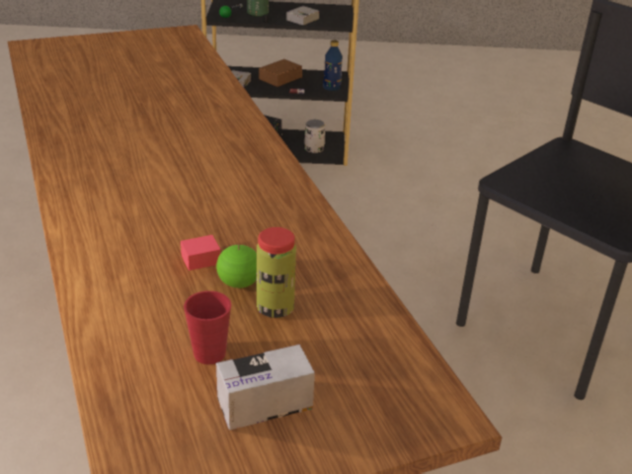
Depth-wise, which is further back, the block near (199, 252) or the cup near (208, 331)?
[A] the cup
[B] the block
B
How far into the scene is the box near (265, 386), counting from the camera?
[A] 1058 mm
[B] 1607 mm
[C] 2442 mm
A
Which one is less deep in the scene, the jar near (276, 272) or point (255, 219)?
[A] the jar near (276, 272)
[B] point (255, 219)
A
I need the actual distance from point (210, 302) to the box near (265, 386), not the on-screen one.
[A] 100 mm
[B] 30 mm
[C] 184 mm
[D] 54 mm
C
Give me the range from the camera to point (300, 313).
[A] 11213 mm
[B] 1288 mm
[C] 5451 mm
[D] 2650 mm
B
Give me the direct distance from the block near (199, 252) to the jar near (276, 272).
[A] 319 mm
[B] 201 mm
B
